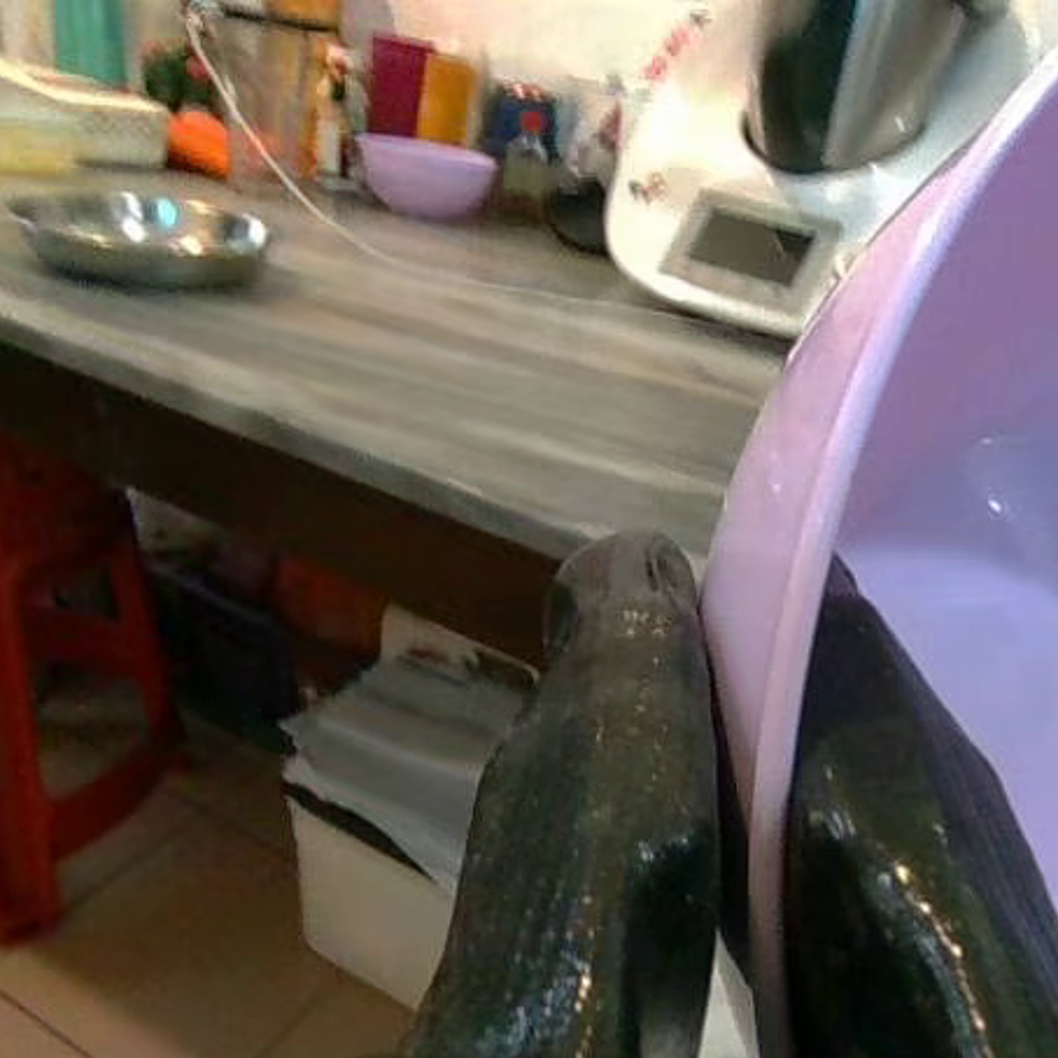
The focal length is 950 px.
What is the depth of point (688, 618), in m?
0.08
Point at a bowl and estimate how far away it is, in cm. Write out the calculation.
Location: (420, 175)
Edges: (364, 169), (488, 189)
Apparent size = sqrt((488 - 364)**2 + (189 - 169)**2) = 126 px
Physical size ~ 12.3 cm
Distance from the camera = focal length * physical size / apparent size = 950 * 12.3 / 126 = 92.7 cm
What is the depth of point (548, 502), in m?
0.38
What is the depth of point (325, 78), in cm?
96.0
